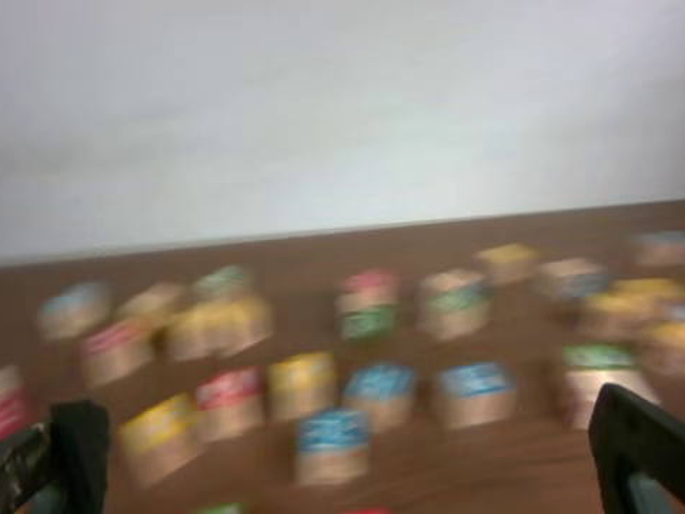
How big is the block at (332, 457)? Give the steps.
Physical size: about 4.4 cm
Endpoints: (332, 410), (332, 483)
Size in the image = 483 - 410 = 73 px
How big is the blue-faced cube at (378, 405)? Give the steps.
Physical size: about 4.8 cm
Endpoints: (378, 364), (378, 431)
Size in the image = 431 - 364 = 67 px
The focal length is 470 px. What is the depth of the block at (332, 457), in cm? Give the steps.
Depth = focal length * physical size / size in the image = 470 * 4.4 / 73 = 28.3 cm
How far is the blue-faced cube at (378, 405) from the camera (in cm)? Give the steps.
Depth = focal length * physical size / size in the image = 470 * 4.8 / 67 = 33.7 cm
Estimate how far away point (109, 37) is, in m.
0.494
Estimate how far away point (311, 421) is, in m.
0.302
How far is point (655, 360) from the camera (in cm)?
39.3
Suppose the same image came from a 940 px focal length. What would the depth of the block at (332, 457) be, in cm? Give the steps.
Depth = focal length * physical size / size in the image = 940 * 4.4 / 73 = 56.7 cm
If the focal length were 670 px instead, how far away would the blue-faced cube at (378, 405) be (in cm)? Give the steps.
Depth = focal length * physical size / size in the image = 670 * 4.8 / 67 = 48.0 cm
